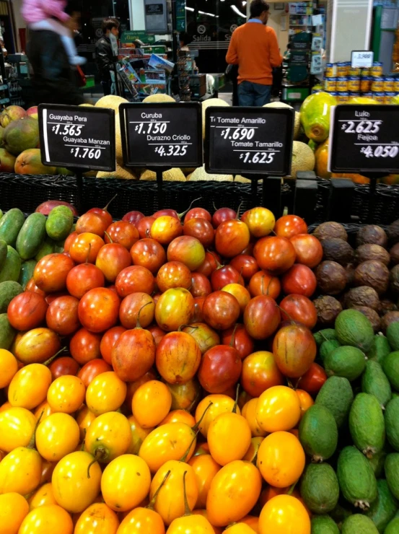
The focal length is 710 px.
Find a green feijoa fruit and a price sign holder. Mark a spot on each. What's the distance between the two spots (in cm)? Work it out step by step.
Green feijoa fruit: at (367, 424), depth ≈ 79.7 cm
Price sign holder: at (76, 140), depth ≈ 107.9 cm
Gap in the image plane ≈ 52.4 cm
Depth gap = 107.9 − 79.7 = 28.2 cm
Distance = √(gap in the image plane² + depth gap²) = √(52.4² + 28.2²) = 59.5 cm
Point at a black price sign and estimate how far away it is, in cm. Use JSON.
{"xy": [249, 141], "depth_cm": 103.5}
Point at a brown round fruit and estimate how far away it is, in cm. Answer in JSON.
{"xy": [372, 276], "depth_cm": 96.2}
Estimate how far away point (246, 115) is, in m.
1.029
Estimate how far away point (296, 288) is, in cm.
94.3
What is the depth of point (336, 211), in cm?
109.2
